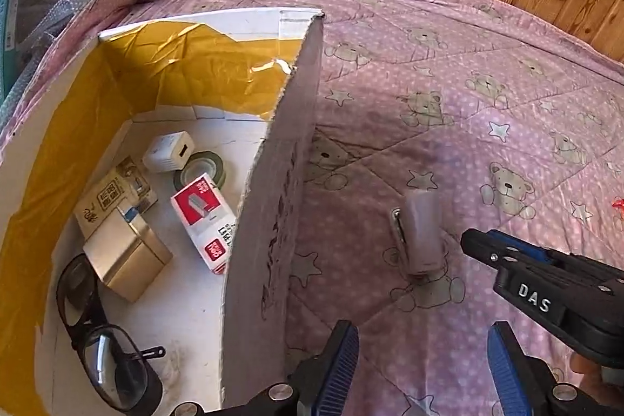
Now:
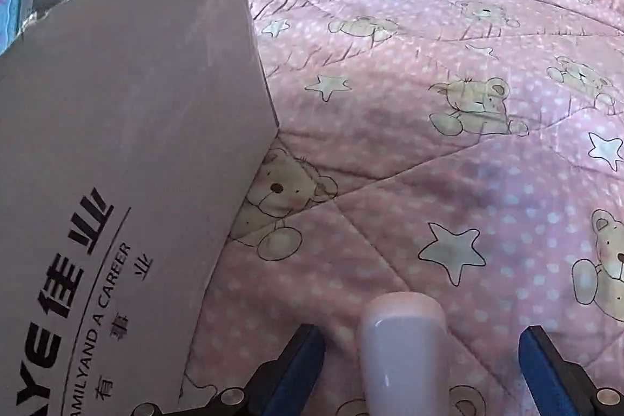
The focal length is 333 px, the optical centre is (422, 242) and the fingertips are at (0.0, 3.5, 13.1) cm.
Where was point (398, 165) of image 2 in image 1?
[389, 142]
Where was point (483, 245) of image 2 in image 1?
[436, 179]
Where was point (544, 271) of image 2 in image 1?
[466, 190]
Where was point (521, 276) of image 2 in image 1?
[455, 192]
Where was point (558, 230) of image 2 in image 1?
[471, 172]
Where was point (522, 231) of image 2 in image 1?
[453, 173]
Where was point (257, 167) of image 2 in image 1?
[310, 145]
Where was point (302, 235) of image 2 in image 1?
[347, 177]
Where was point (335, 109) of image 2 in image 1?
[347, 111]
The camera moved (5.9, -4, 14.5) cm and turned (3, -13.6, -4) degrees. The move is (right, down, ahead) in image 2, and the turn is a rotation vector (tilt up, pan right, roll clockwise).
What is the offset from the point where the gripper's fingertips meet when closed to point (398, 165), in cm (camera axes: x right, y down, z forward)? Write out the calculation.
Same point in image 1: (389, 142)
Lens distortion: small
With the camera's turn undone = (389, 142) rotated by (-3, 13.6, 4) degrees = (475, 161)
Parallax in x = 475 - 398 = 77 px
Pixels from centre = 475 - 422 = 53 px
Depth = (focal length * move right - pixels from centre * move ahead) / parallax = (333 * 5.9 - 53 * 14.5) / 77 = (1964.7 - 768.5) / 77 = 1196.2 / 77 = 15.5 cm
Right of the camera = (x - centre x) * depth / focal length = (398 - 422) * 15.5 / 333 = -1.1 cm
Down from the camera = (y - centre y) * depth / focal length = (165 - 242) * 15.5 / 333 = -3.6 cm
From the fingertips = (right, down, depth) - fingertips = (-1.1, -3.6, 15.5) - (0.0, 3.5, 13.1) = (-1.1, -7.1, 2.4) cm
Between the fingers? no
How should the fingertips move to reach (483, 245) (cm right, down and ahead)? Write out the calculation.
Same point in image 1: (436, 179)
Lens distortion: small
With the camera's turn undone = (436, 179) rotated by (-3, 13.6, 4) degrees = (521, 199)
Parallax in y = 199 - 245 = -46 px
Pixels from centre = 199 - 242 = -43 px
Depth = (focal length * move down - pixels from centre * move ahead) / parallax = (333 * (-4) - (-43) * 14.5) / (-46) = (-1332 - (-623.5)) / (-46) = -708.5 / (-46) = 15.4 cm
Right of the camera = (x - centre x) * depth / focal length = (483 - 422) * 15.4 / 333 = 2.8 cm
Down from the camera = (y - centre y) * depth / focal length = (245 - 242) * 15.4 / 333 = 0.1 cm
From the fingertips = (right, down, depth) - fingertips = (2.8, 0.1, 15.4) - (0.0, 3.5, 13.1) = (2.8, -3.4, 2.3) cm
Between the fingers? no
